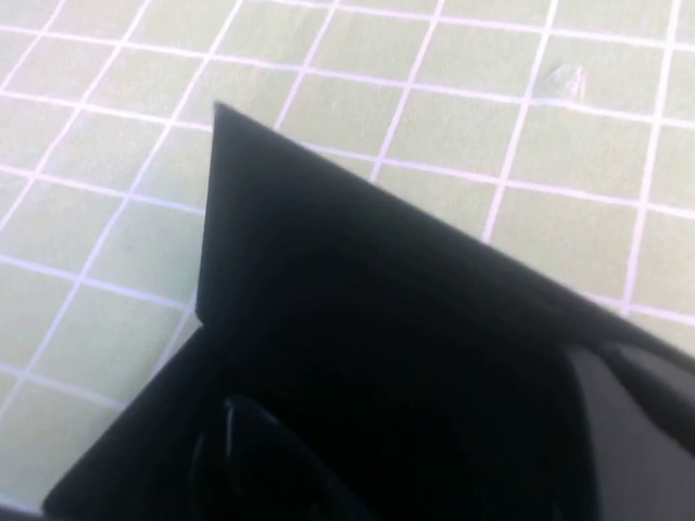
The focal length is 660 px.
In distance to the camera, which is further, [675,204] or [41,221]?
[41,221]

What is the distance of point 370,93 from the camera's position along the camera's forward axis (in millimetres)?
291

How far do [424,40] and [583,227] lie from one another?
0.13 meters

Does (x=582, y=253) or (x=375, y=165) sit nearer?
(x=582, y=253)

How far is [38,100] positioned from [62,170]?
53mm

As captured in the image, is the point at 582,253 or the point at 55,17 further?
the point at 55,17

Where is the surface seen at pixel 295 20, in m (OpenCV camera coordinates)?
(-0.024, -0.126, 0.327)

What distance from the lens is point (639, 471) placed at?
0.07 metres

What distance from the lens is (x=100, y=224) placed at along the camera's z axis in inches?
11.19

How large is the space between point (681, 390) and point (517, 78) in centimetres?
20.5

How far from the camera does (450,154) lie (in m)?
0.26

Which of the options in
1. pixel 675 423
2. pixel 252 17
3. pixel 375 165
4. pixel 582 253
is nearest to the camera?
pixel 675 423

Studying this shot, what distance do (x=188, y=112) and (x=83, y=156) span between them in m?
0.05

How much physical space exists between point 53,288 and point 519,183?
189 mm

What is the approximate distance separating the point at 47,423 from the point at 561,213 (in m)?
0.20

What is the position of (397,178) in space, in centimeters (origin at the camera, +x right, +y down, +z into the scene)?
(2.1, -3.8, 25.7)

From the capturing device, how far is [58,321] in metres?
0.26

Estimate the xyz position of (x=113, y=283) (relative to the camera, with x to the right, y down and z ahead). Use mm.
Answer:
(-93, 4, 267)

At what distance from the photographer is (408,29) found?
1.014 ft

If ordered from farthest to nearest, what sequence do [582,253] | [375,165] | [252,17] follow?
1. [252,17]
2. [375,165]
3. [582,253]

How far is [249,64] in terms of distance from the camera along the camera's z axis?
0.32 meters

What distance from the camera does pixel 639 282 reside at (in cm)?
21.4

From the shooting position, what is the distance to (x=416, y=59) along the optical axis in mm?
297
